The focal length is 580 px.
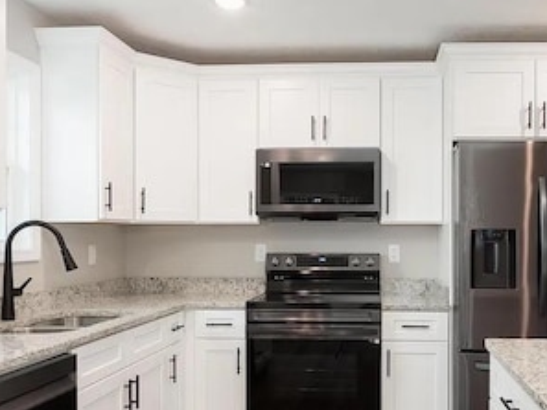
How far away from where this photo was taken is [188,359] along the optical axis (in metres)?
3.43

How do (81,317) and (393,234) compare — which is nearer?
(81,317)

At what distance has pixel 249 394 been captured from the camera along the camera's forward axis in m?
3.28

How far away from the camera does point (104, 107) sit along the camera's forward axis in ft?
10.7

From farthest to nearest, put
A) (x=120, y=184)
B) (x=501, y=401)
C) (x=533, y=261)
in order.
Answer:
1. (x=120, y=184)
2. (x=533, y=261)
3. (x=501, y=401)

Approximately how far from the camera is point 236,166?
3702mm

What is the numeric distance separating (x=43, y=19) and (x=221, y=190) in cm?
131

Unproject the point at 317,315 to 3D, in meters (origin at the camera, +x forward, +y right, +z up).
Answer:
(3.22, 0.26, -0.62)

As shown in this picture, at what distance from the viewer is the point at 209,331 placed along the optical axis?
3429 millimetres

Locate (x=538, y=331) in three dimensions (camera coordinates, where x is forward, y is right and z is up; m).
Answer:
(2.84, 1.39, -0.66)

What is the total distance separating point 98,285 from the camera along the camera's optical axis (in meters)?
3.69

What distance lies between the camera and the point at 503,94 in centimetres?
315

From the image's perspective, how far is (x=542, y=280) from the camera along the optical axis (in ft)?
9.33

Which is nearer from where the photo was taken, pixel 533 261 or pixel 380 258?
pixel 533 261

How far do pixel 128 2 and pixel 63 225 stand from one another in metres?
1.26

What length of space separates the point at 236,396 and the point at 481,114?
2.14 metres

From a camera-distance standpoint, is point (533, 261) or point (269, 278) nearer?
point (533, 261)

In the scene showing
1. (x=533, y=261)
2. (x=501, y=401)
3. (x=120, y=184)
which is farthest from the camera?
(x=120, y=184)

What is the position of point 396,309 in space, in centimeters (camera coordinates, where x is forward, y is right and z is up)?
(322, 71, -60)

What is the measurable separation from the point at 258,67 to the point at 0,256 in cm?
180

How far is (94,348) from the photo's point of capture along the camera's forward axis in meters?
2.37

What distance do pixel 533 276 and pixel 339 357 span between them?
1.14m

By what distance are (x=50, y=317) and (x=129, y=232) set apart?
124 centimetres
